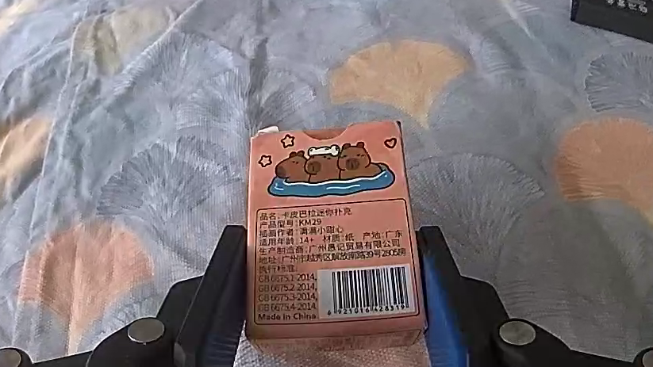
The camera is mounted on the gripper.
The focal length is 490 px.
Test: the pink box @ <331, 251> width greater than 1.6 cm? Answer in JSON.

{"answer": true}

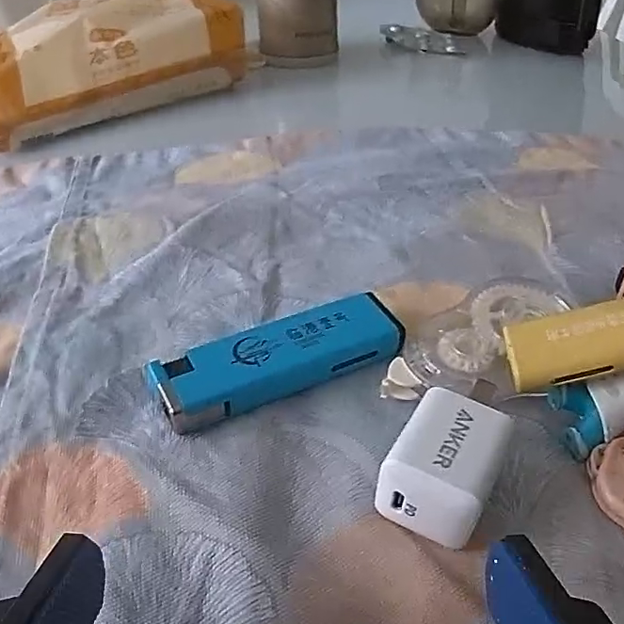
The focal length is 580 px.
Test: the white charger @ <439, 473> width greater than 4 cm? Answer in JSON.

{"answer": false}

